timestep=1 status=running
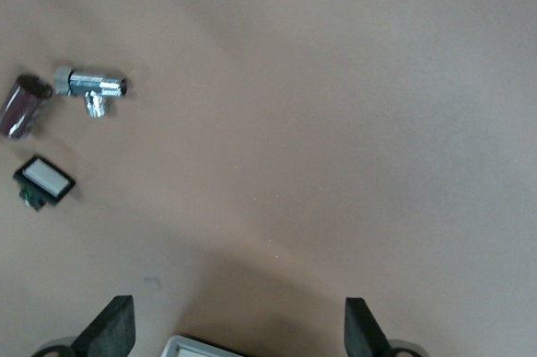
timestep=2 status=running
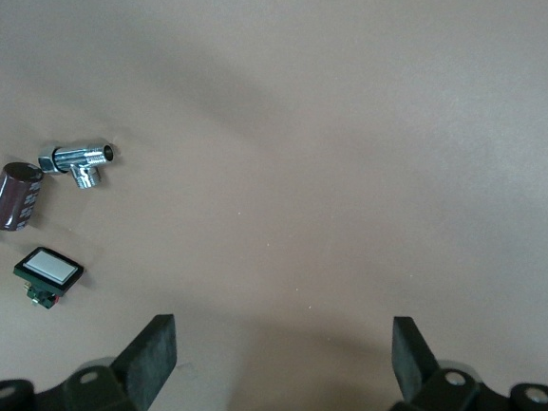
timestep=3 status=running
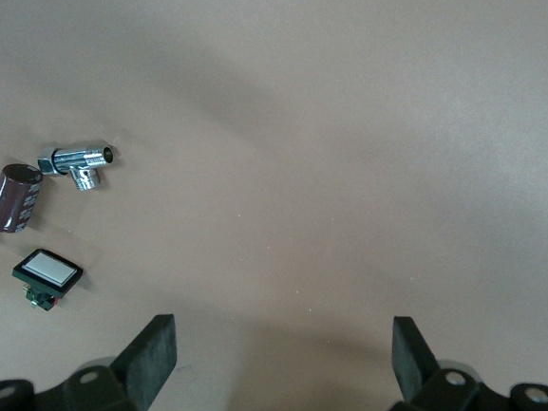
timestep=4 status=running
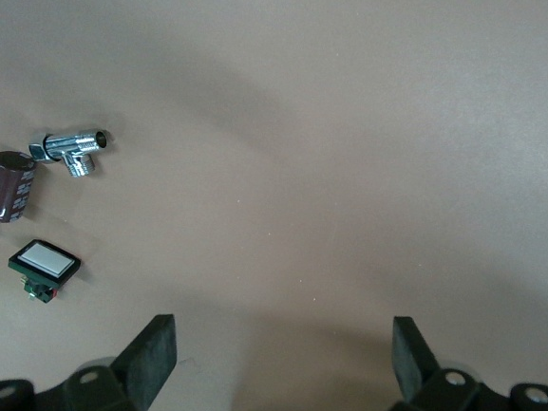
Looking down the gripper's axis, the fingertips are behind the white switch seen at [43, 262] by 7.2 in.
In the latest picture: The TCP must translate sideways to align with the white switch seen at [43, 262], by 9.6 in to the left.
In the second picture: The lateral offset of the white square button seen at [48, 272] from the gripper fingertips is 9.6 in to the left.
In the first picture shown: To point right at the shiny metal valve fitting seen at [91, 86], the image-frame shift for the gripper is up.
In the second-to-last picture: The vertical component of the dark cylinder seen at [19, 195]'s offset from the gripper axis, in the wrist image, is 1.9 in up.
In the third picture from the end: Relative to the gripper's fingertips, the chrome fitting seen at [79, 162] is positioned 7.4 in to the left, 3.1 in up and 6.4 in forward.
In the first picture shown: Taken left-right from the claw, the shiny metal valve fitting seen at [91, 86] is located 5.4 in to the left.
